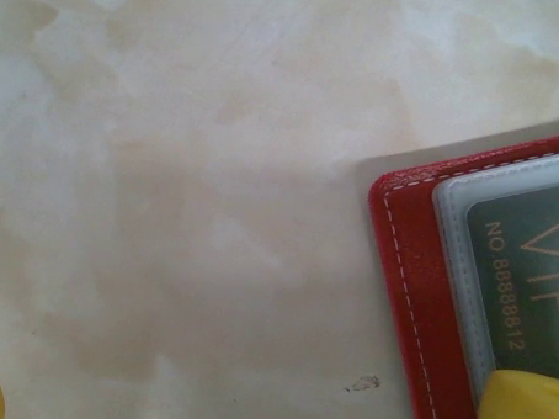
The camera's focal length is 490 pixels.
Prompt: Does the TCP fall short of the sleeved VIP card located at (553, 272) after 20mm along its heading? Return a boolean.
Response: False

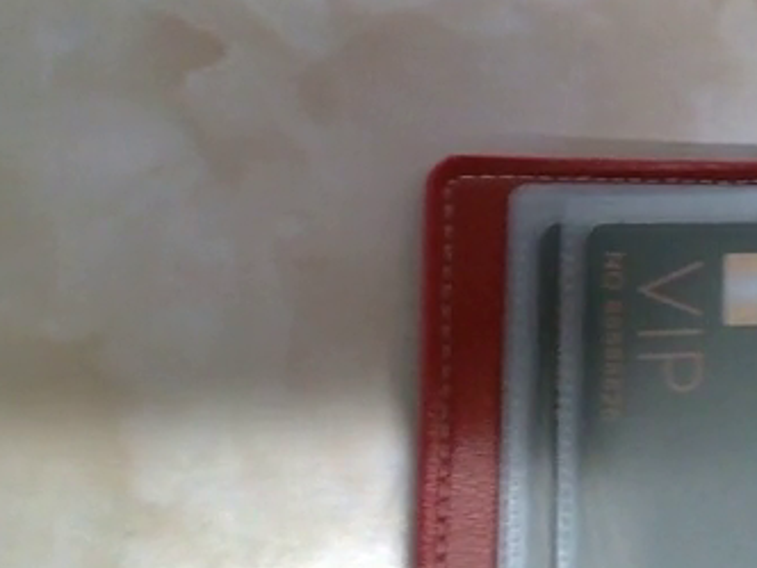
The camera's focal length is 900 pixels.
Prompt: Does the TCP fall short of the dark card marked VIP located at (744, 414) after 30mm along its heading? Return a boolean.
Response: True

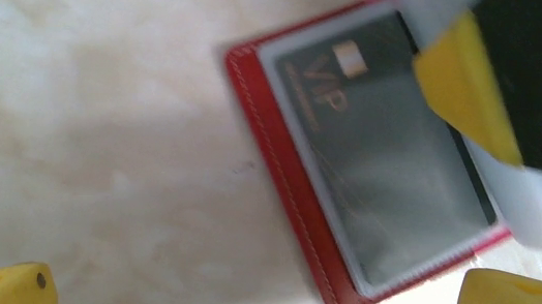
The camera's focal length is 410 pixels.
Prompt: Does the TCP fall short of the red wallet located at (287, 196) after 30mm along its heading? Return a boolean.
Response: True

